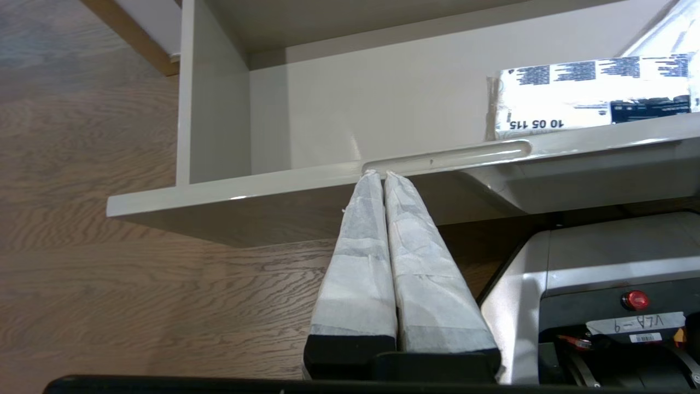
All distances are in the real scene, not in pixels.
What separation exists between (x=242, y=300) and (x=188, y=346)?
18.1 cm

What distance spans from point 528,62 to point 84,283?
3.956ft

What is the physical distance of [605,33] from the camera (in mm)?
493

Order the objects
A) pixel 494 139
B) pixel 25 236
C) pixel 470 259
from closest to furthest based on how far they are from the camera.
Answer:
pixel 494 139 → pixel 470 259 → pixel 25 236

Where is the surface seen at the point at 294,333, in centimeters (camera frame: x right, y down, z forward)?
(-13.6, 31.6, 86.3)

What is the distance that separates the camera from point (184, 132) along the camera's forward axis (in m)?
0.40

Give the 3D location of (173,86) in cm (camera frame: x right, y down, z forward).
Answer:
(-55.0, -36.0, 110.1)

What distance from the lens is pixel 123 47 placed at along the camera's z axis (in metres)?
1.19

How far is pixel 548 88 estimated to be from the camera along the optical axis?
440 mm

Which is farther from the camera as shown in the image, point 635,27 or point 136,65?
point 136,65

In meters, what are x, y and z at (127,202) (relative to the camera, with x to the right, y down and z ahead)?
(-0.200, -0.001, 0.318)

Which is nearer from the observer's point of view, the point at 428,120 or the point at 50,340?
the point at 428,120

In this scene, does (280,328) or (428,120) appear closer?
(428,120)

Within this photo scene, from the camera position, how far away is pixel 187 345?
905 millimetres

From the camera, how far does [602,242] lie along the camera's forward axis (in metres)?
0.56

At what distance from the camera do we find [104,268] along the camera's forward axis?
1.00m

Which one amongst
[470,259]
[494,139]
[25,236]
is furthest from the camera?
[25,236]

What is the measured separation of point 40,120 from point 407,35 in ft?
4.21

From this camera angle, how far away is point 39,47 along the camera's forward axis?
126.7 centimetres

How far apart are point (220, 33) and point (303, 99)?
0.14 meters

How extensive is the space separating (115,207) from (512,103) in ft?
1.51

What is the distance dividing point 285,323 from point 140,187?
1.917 feet

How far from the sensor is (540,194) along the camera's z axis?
13.94 inches
